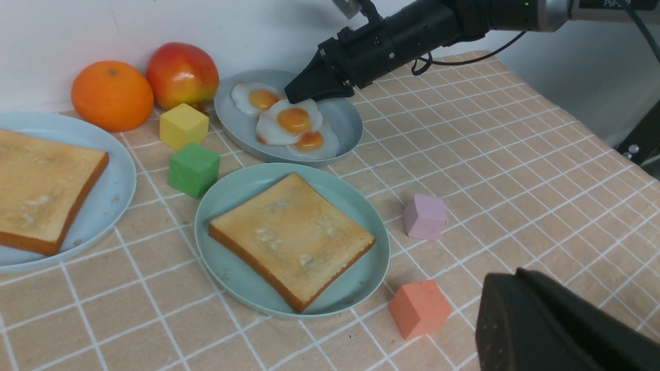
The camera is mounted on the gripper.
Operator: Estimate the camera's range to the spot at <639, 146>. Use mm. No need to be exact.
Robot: 685
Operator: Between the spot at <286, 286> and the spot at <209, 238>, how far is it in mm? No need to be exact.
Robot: 93
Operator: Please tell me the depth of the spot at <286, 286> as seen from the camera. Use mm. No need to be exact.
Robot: 400
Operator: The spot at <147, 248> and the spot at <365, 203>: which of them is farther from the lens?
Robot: spot at <365, 203>
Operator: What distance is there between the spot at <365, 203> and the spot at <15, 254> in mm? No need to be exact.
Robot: 325
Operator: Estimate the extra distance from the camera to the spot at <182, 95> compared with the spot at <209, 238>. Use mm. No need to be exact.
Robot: 80
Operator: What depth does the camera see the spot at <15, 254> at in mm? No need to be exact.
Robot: 376
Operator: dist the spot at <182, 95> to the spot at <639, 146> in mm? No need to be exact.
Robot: 639
